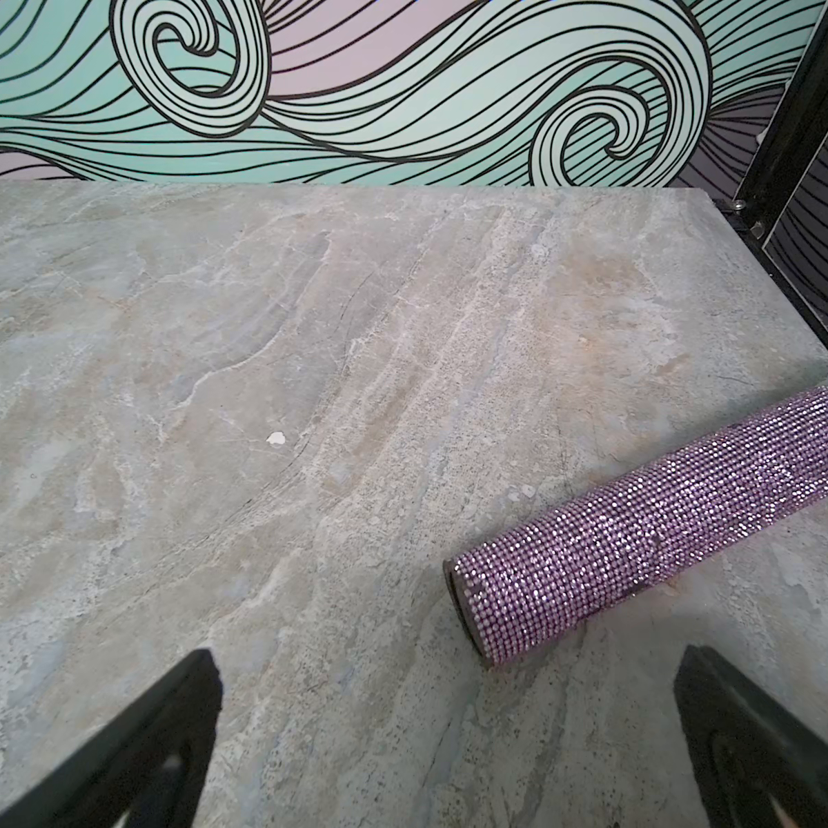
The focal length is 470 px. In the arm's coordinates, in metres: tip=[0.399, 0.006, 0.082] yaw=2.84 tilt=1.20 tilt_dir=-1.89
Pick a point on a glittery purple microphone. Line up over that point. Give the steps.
Glittery purple microphone: pixel (668, 516)
Going straight down, the gripper lands at: (431, 742)
Offset right in the picture ≈ 0.082 m
Offset up in the picture ≈ 0.057 m
Picture right, in the arm's axes = (cos(yaw), sin(yaw)) = (cos(2.84), sin(2.84)) = (-0.955, 0.297)
Picture up, in the arm's axes = (-sin(yaw), cos(yaw)) = (-0.297, -0.955)
Move = offset right × picture right + offset up × picture up = 0.082 × (-0.955, 0.297) + 0.057 × (-0.297, -0.955) = (-0.095, -0.030) m
Goal = tip + move = (0.399, 0.006) + (-0.095, -0.030) = (0.304, -0.024) m
Distance to move = √((-0.095)² + (-0.030)²) = 0.100 m
Lined up before moving (within 0.02 m)? 0.100 ≥ 0.02, so no
